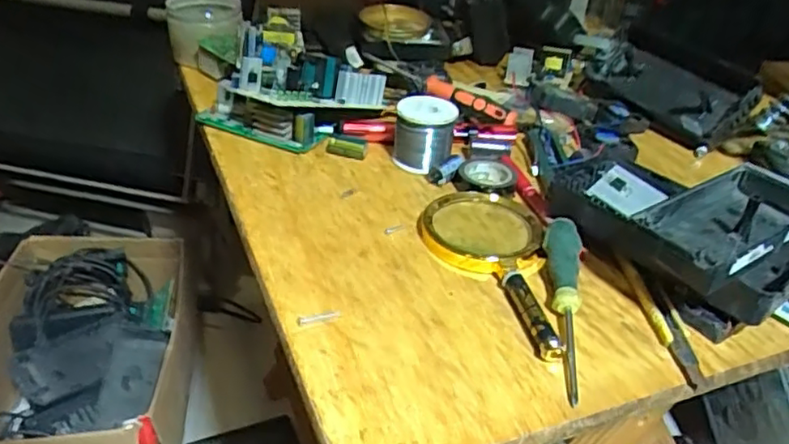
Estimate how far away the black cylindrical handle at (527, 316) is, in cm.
41.2
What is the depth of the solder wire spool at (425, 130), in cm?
56.5
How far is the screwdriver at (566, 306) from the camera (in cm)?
41.3
